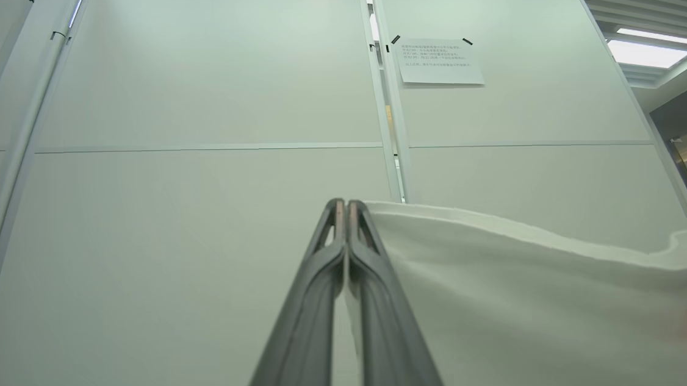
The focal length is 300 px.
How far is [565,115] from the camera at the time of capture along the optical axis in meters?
0.870

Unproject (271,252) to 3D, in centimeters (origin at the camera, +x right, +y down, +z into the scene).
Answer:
(-14.3, 12.1, 59.2)

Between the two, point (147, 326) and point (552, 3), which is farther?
point (552, 3)

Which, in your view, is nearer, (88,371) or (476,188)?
(88,371)

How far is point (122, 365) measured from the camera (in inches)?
18.50

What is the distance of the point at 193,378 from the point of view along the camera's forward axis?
1.567ft

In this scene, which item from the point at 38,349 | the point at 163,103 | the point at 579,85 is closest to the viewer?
the point at 38,349

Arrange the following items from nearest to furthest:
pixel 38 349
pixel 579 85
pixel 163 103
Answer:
pixel 38 349 → pixel 163 103 → pixel 579 85

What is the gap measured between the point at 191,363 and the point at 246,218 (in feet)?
0.897

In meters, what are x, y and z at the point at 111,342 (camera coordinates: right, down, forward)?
(-0.395, 0.256, 0.479)

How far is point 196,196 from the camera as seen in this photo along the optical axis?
60.4cm

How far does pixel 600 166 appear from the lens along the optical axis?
0.819 metres

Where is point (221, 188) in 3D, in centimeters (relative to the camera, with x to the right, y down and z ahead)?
(-25.7, -1.0, 62.4)

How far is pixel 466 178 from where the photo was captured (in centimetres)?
75.2

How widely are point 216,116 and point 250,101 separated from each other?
0.290ft

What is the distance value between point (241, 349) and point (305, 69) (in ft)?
2.176

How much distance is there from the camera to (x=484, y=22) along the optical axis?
93.6 cm

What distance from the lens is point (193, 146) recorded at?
0.648 m

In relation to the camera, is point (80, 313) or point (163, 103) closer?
point (80, 313)

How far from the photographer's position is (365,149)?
0.726m

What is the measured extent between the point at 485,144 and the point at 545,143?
0.193 metres

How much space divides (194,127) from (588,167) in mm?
1026

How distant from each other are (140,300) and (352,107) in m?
0.617
